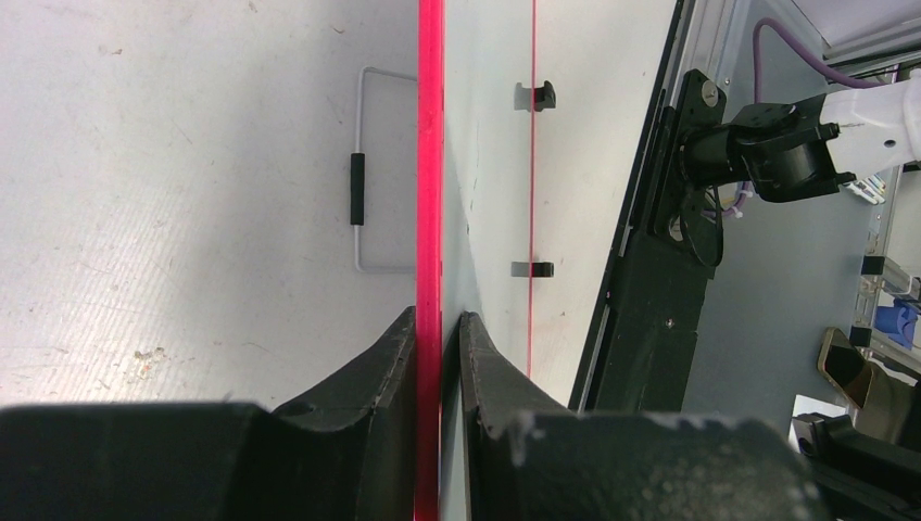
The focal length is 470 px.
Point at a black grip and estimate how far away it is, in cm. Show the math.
Location: (356, 156)
Endpoints: (357, 153), (357, 225)
Size in the image = 225 - 153 = 72 px
Actual size ≈ 5.3 cm
Depth = focal length * actual size / size in the image = 470 * 5.3 / 72 = 34.6 cm
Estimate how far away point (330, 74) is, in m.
0.338
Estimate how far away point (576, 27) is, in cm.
44.7
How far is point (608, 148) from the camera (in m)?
0.472
